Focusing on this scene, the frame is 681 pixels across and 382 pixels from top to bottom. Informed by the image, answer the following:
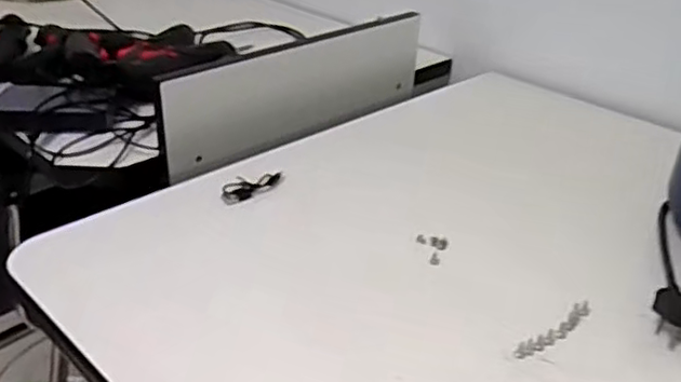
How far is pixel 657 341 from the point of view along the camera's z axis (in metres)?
0.50

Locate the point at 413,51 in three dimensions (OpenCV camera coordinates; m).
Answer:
(0.098, -0.188, 0.928)

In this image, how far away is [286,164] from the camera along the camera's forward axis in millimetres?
695

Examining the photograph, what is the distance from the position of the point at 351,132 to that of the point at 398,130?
0.06 m

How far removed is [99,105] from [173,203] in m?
0.20

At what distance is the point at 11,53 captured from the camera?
949mm

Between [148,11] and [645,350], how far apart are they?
949mm

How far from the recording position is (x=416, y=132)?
791mm

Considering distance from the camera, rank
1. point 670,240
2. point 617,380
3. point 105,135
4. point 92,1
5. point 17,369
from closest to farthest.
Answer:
point 617,380, point 670,240, point 105,135, point 92,1, point 17,369

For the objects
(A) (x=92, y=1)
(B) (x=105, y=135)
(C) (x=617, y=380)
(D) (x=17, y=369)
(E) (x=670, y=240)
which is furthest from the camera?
(D) (x=17, y=369)

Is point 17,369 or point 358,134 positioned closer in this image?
point 358,134

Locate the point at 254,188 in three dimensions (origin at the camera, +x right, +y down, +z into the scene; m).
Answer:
(-0.082, -0.003, 0.658)

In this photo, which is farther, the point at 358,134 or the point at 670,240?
the point at 358,134

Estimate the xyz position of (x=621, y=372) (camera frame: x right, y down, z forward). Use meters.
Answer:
(0.189, 0.123, 0.468)

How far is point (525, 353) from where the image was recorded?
47.6cm

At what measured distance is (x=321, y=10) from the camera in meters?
1.64

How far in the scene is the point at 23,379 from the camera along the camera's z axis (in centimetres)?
130.1

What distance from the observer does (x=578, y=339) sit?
0.50m

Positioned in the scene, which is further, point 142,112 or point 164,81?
point 142,112

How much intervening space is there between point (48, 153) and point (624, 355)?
568mm

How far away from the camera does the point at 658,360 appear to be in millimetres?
478

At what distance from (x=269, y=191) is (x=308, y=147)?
88 mm

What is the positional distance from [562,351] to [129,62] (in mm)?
609
